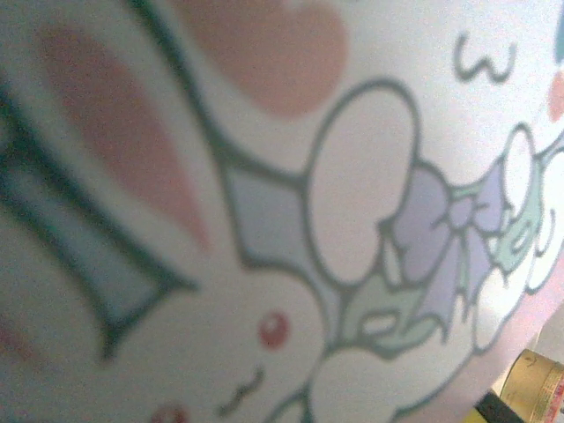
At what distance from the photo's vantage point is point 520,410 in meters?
0.37

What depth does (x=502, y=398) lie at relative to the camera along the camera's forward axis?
375mm

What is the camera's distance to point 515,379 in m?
0.38
